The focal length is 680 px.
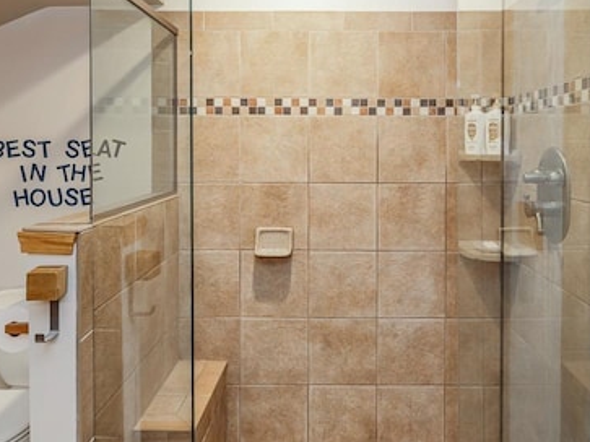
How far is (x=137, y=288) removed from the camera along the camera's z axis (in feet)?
6.47

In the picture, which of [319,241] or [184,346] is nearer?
[184,346]

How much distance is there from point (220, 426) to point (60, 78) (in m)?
1.76

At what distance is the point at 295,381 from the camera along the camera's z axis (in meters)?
3.29

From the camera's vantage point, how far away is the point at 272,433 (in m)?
3.30

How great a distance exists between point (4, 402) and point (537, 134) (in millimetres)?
2105

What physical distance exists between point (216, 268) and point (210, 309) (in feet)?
0.66

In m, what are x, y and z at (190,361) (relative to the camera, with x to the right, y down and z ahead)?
(-0.28, 0.38, 1.84)

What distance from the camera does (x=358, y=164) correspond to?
10.7 ft

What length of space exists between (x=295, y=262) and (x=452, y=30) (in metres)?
1.32

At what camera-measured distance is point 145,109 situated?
6.79ft

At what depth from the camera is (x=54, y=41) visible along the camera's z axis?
10.7 ft

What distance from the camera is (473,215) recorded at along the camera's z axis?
7.45 ft

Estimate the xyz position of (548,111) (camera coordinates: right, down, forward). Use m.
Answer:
(0.50, -0.22, 1.34)

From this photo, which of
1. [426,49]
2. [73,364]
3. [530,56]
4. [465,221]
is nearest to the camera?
[530,56]

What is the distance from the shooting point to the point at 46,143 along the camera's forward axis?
128 inches

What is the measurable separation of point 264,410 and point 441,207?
1.31 metres

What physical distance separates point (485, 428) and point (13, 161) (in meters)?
2.41

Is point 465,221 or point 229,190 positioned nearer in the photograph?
point 465,221

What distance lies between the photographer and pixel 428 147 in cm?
323

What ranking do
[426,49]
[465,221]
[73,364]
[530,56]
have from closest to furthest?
[530,56]
[73,364]
[465,221]
[426,49]

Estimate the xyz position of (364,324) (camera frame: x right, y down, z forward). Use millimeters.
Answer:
(341, 504, 3269)

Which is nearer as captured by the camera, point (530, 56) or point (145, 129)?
point (530, 56)
